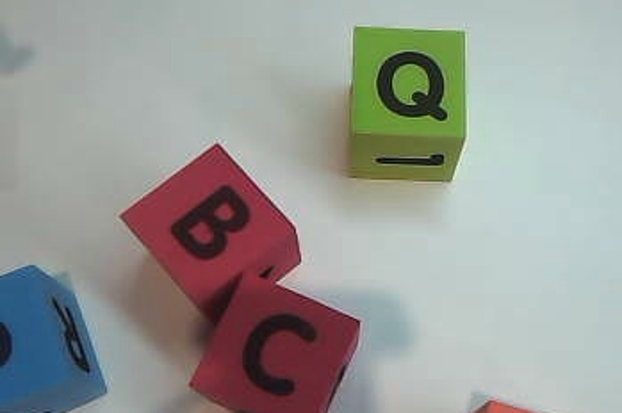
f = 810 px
### Give your best guess for how wide the lime-green cube at 409,82 is. Roughly is fine.
5 centimeters.

### Give your best guess for how wide the red block at 205,221 is. Roughly is fine.
5 centimeters.

### If I'm looking through this camera, how far away is the blue block at 4,349? Roughly is fine.
31 centimeters.

